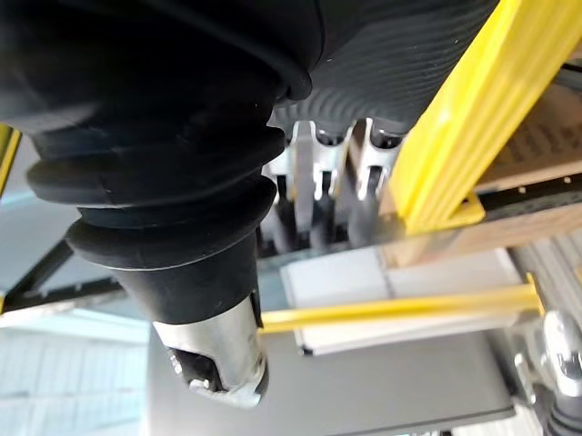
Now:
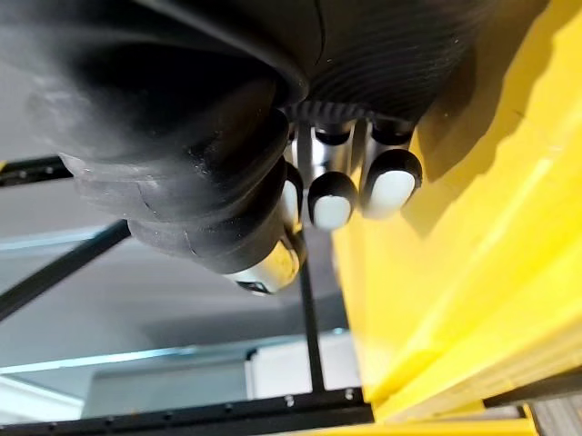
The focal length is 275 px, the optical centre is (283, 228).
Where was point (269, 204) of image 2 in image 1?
on the gripper
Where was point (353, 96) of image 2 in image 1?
on the gripper
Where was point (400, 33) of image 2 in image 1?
on the gripper
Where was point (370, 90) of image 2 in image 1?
on the gripper
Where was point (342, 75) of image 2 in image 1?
on the gripper
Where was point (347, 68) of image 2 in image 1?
on the gripper
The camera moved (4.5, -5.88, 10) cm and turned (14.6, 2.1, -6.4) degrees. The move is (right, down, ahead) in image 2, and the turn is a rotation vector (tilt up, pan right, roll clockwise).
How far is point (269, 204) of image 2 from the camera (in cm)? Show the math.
Same point in image 1: it moves with the camera, so can't triangulate
Depth ≈ 7.6 cm
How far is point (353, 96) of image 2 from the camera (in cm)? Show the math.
Same point in image 1: it moves with the camera, so can't triangulate
Depth ≈ 8.8 cm
